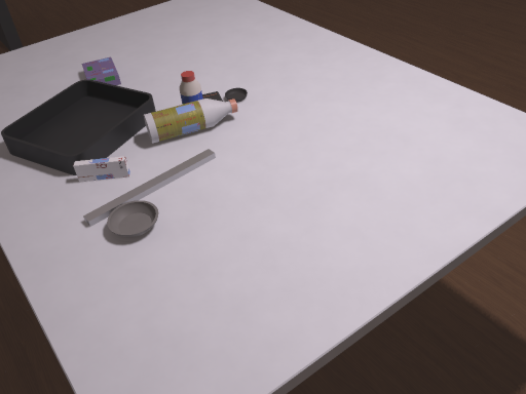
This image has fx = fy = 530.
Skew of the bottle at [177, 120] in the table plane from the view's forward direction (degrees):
72
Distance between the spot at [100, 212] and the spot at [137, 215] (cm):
6.8
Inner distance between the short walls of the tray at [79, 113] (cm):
25.7
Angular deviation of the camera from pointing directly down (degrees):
50
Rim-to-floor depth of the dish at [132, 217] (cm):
1.7
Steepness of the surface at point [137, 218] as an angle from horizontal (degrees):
2
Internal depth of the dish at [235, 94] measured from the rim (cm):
1.0
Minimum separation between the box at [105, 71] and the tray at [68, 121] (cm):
2.6
